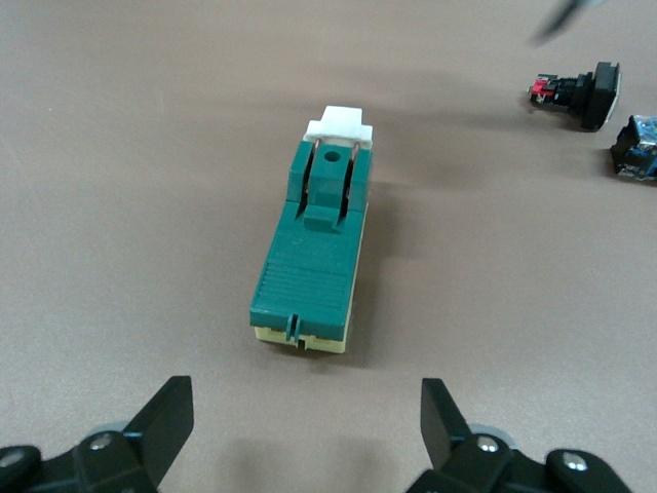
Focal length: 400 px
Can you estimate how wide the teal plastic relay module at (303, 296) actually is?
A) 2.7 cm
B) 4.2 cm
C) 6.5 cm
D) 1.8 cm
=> B
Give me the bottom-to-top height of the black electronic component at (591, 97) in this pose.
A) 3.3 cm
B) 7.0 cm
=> A
